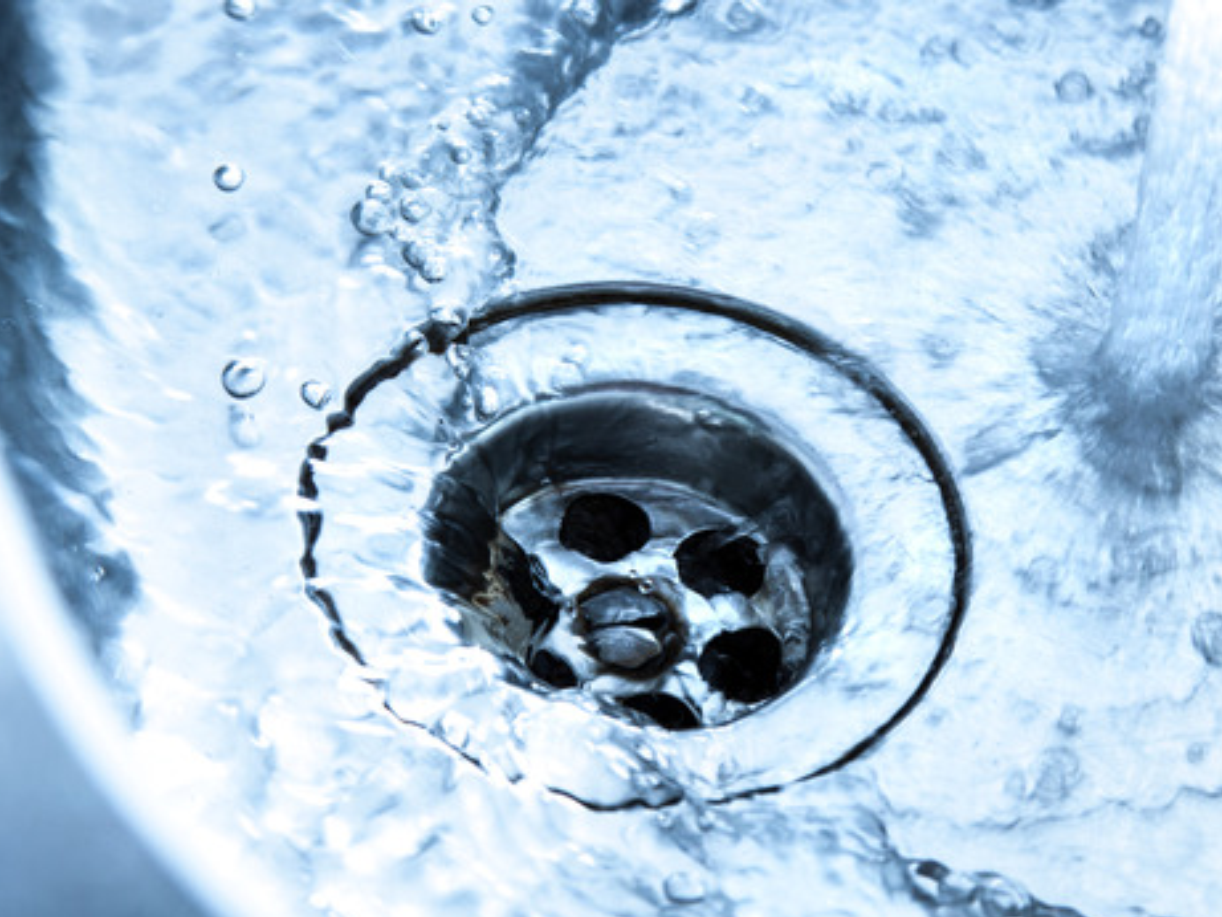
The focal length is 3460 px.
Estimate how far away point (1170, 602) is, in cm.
35.9
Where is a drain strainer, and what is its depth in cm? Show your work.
Position in the image: (637, 544)
Endpoints: (303, 491), (966, 592)
Span in pixels = √((966 - 303)² + (592 - 491)²) = 671 px
True span ≈ 7.0 cm
Depth = focal length · true span / span in pixels = 3460 · 7.0 / 671 = 36.1 cm
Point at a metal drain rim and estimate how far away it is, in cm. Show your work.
Position in the image: (711, 308)
Endpoints: (351, 382), (971, 547)
Span in pixels = √((971 - 351)² + (547 - 382)²) = 642 px
True span ≈ 6.9 cm
Depth = focal length · true span / span in pixels = 3460 · 6.9 / 642 = 37.2 cm
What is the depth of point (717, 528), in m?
0.372
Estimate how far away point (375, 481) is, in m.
0.350
